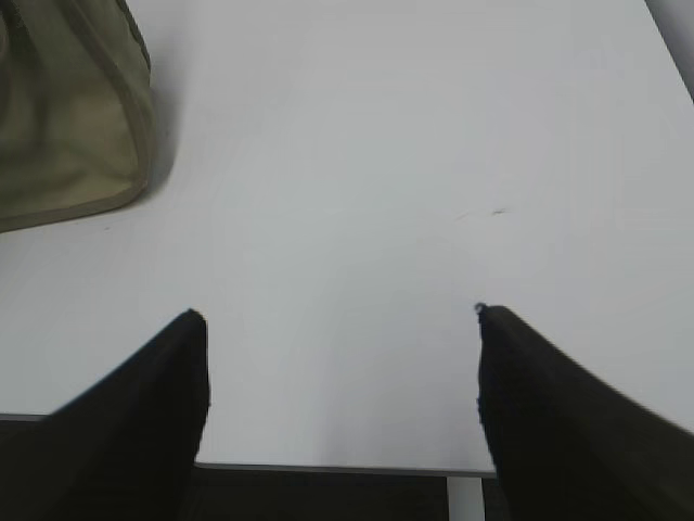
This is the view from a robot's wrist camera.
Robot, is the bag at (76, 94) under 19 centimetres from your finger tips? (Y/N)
N
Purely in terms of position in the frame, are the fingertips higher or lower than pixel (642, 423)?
higher
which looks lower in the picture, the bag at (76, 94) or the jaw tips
the jaw tips
